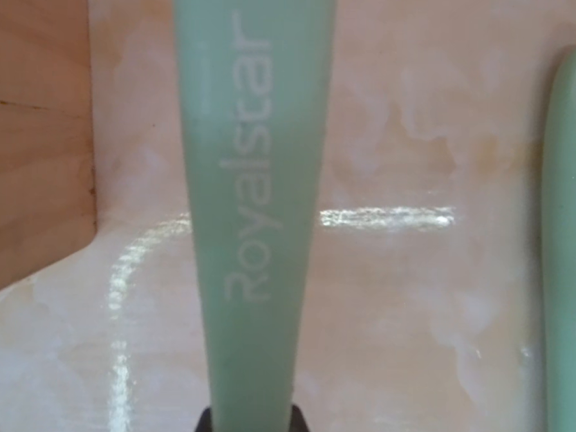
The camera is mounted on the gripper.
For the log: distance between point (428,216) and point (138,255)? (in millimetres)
86
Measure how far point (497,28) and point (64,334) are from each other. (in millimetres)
151
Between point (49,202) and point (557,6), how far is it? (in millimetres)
142
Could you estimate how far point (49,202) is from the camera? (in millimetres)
98
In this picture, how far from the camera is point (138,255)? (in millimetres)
128
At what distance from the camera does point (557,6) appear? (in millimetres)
122
